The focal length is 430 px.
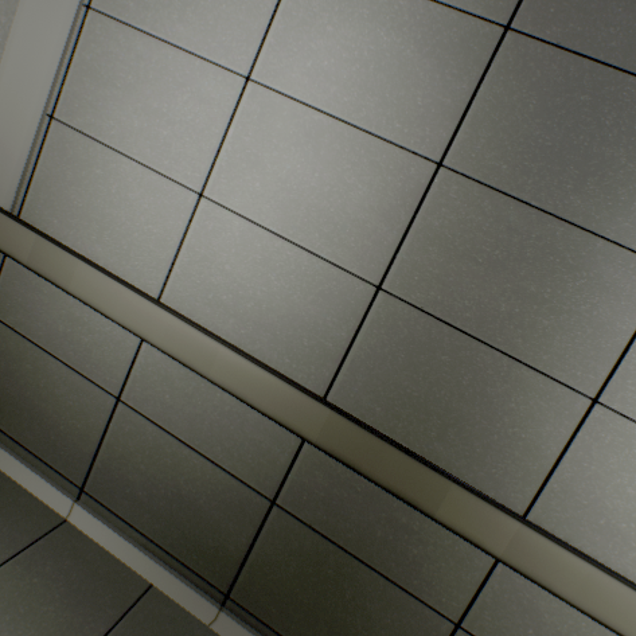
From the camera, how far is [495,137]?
4.44 ft

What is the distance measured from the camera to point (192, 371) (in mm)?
1877

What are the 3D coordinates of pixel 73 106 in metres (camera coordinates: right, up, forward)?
(-1.05, 0.92, 1.88)

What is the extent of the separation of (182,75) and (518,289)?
5.03 feet

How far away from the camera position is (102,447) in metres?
2.09

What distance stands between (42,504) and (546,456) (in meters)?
2.20

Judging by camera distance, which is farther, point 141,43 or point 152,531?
point 152,531

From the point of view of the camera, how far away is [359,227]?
1553mm

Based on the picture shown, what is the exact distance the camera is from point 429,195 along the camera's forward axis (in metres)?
1.45

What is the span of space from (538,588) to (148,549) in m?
1.61

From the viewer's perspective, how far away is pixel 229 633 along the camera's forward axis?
78.1 inches

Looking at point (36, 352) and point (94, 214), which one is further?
point (36, 352)

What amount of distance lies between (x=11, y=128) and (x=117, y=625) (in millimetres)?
2121

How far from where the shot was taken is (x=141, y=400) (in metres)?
1.98

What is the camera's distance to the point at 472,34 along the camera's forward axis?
1.32m

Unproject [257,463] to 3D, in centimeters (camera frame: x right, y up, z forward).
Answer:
(-23, -58, 184)

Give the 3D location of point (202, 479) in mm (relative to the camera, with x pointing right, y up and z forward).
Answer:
(-473, -665, 1940)

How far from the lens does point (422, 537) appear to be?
65.3 inches

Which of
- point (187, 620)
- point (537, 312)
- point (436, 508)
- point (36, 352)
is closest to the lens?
point (537, 312)

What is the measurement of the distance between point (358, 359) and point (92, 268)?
1.20 m

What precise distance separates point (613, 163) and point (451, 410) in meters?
0.99

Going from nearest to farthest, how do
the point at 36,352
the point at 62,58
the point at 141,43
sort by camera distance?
the point at 141,43
the point at 62,58
the point at 36,352

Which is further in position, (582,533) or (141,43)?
(141,43)
